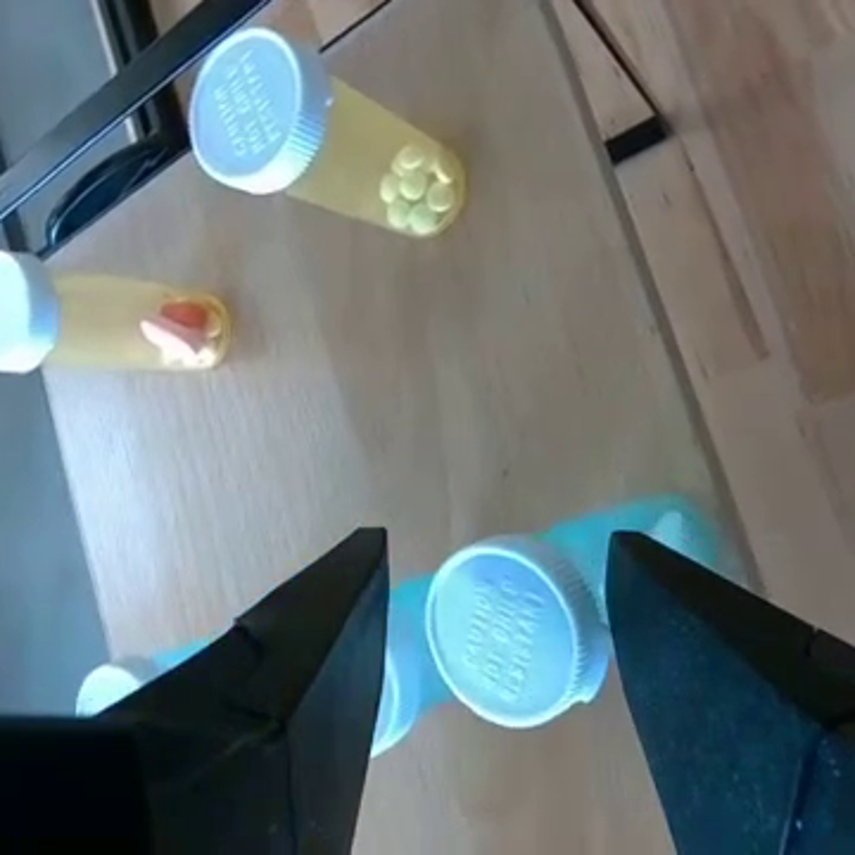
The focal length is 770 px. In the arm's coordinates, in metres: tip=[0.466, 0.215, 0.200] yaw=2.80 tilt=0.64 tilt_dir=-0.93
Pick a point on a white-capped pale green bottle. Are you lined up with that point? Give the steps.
White-capped pale green bottle: at (514, 630)
Where the gripper would land if it went straight down: (513, 568)
Gap right in the picture ≈ 0.004 m
Gap up in the picture ≈ -0.006 m
Picture right, in the arm's axes = (cos(yaw), sin(yaw)) = (cos(2.80), sin(2.80)) = (-0.942, 0.335)
Picture up, in the arm's axes = (-sin(yaw), cos(yaw)) = (-0.335, -0.942)
Move = gap right × picture right + gap up × picture up = 0.004 × (-0.942, 0.335) + (-0.006) × (-0.335, -0.942) = (-0.002, 0.007) m
Target = tip + move = (0.466, 0.215) + (-0.002, 0.007) = (0.464, 0.222) m
Length of the move = √((-0.002)² + 0.007²) = 0.007 m
Lined up (within 0.02 m)? 0.007 < 0.02, so yes
